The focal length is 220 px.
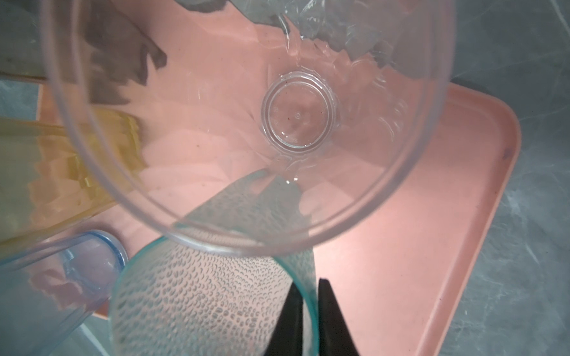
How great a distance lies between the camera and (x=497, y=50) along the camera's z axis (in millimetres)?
151

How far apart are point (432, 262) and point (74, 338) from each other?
0.357 meters

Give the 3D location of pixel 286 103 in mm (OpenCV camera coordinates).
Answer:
(2, -59, 179)

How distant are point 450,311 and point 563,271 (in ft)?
0.361

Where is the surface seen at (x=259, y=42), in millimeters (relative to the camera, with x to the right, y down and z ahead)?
(-20, -103, 173)

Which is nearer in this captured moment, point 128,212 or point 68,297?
point 68,297

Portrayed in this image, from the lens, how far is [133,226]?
0.218m

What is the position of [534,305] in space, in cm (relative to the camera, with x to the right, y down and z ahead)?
(23.0, 11.1, 18.0)

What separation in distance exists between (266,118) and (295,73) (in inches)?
1.65

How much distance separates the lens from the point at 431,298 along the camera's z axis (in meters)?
0.189

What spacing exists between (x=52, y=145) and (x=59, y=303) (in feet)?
0.335

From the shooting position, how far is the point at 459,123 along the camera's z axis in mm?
161

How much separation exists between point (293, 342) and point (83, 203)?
0.560ft

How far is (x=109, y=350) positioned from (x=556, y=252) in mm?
435

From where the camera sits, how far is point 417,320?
0.195 meters

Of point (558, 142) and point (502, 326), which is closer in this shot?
point (558, 142)

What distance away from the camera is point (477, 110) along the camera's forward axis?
156 mm

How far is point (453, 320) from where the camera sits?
193 mm

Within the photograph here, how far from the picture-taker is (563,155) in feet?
0.511

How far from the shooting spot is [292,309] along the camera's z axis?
0.251ft

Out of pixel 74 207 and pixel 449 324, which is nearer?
pixel 74 207
